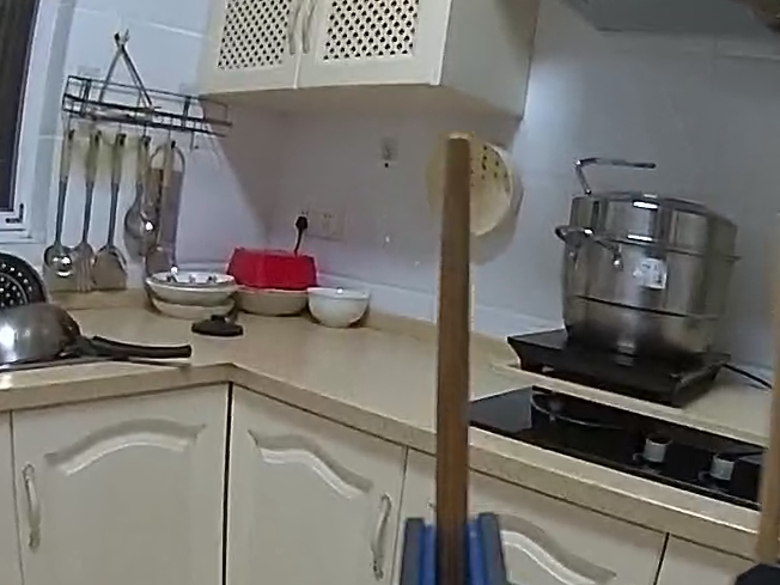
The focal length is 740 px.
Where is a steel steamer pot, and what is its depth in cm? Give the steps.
Location: (646, 264)
Opposite edges: (624, 353), (655, 194)
Apparent size = √((655 - 624)² + (353 - 194)²) = 162 px
Physical size ≈ 24.8 cm
Depth = focal length × physical size / apparent size = 740 × 24.8 / 162 = 113.3 cm
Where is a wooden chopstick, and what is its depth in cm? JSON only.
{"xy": [452, 507], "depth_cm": 12.4}
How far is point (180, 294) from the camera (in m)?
1.630
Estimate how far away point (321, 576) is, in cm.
122.0
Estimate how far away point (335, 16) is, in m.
1.440
